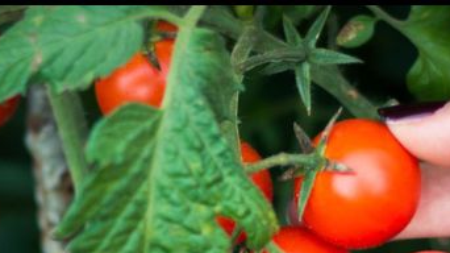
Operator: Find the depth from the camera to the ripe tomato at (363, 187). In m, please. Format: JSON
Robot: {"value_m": 0.380}
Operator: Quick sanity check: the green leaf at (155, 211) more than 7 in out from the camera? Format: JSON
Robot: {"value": true}
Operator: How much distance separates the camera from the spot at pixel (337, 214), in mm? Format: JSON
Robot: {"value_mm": 383}
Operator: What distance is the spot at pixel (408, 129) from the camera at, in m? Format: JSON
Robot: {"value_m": 0.393}
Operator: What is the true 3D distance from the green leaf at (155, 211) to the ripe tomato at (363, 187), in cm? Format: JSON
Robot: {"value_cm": 5.9}
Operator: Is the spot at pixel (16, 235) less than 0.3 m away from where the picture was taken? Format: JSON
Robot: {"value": false}
